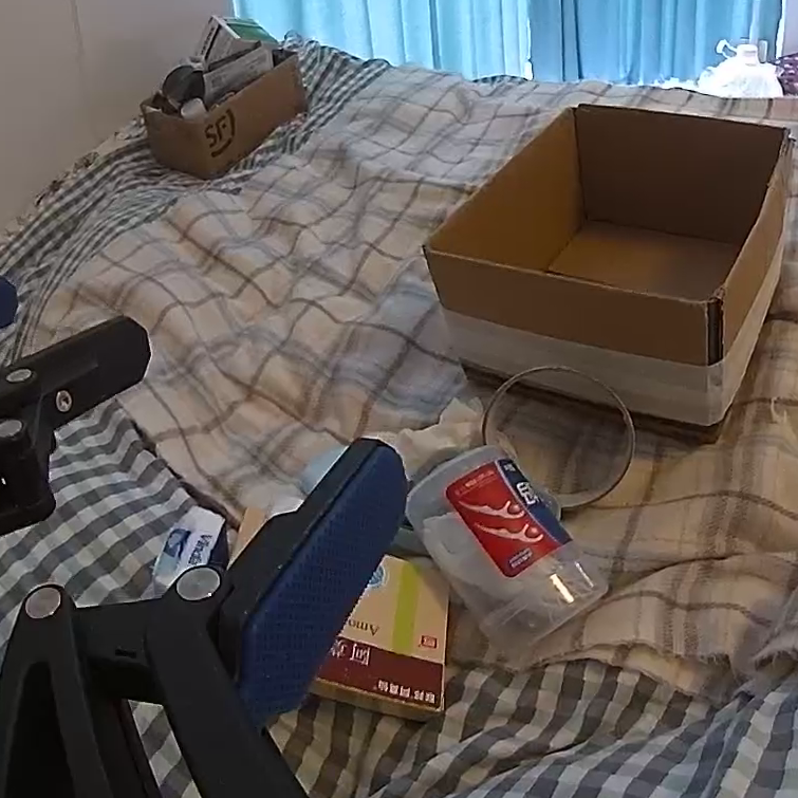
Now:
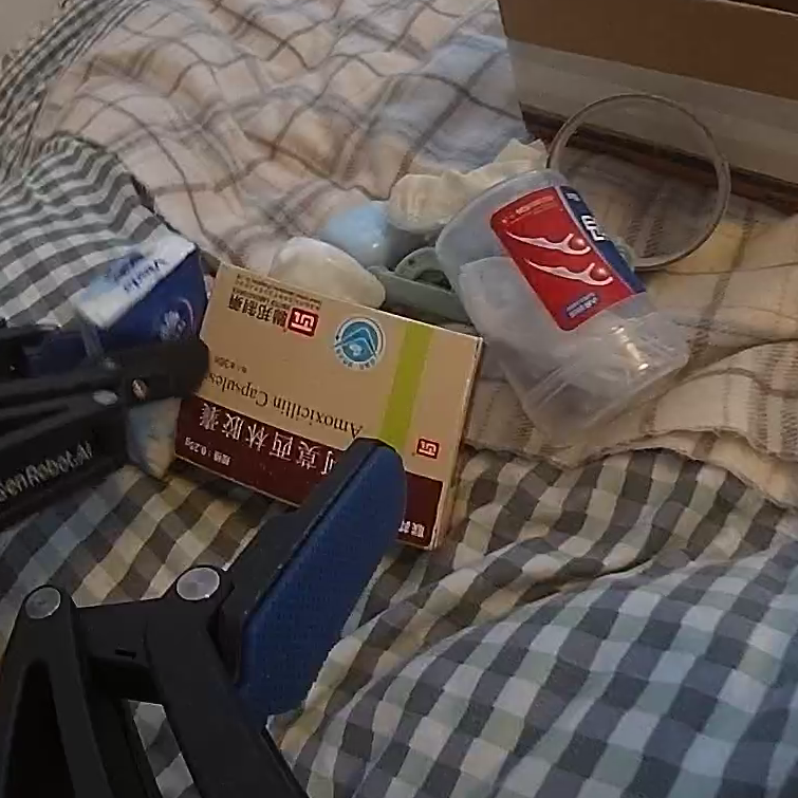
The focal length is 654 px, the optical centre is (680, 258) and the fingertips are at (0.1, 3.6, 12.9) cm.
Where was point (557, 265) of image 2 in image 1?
[499, 527]
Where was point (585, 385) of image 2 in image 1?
[529, 610]
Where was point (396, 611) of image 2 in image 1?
[397, 784]
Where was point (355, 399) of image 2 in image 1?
[372, 609]
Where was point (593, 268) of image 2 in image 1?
[527, 529]
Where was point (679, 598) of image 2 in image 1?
[602, 770]
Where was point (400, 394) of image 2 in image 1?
[404, 607]
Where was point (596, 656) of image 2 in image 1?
out of view
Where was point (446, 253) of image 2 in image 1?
[411, 509]
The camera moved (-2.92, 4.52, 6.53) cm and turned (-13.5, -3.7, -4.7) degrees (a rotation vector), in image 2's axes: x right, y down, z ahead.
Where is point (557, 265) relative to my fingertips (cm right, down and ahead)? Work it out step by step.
In image 1: (499, 527)
Lens distortion: too large to triangulate
Estimated depth: about 21.7 cm
Right of the camera = (x - centre x) * depth / focal length = (557 - 680) * 21.7 / 654 = -4.1 cm
Down from the camera = (y - centre y) * depth / focal length = (265 - 258) * 21.7 / 654 = 0.2 cm
From the fingertips = (right, down, depth) - fingertips = (-4.1, 0.2, 21.7) - (0.1, 3.6, 12.9) = (-4.2, -3.4, 8.8) cm
Is that point where the fingertips would close? no
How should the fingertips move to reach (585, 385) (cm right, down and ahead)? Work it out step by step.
In image 1: (529, 610)
Lens distortion: too large to triangulate
Estimated depth: about 21.1 cm
Right of the camera: about -3.2 cm
Down from the camera: about 4.2 cm
From the fingertips = (right, down, depth) - fingertips = (-3.2, 4.2, 21.1) - (0.1, 3.6, 12.9) = (-3.3, 0.6, 8.2) cm
Is that point where the fingertips would close? no
